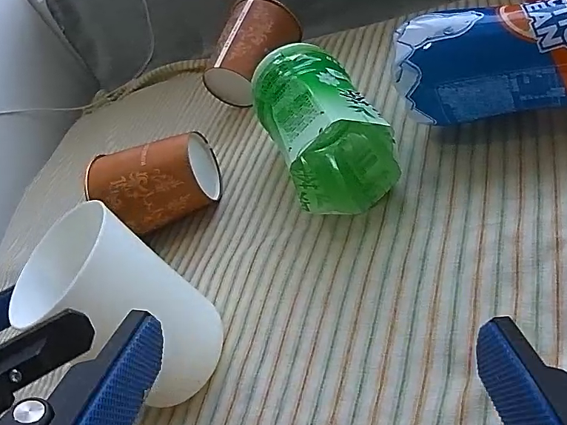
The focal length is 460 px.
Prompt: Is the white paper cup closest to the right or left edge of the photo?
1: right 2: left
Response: 2: left

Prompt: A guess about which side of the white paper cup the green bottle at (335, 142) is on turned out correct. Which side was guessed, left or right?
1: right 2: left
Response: 1: right

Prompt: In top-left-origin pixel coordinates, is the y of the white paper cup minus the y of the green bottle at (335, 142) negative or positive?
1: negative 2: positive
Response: 2: positive

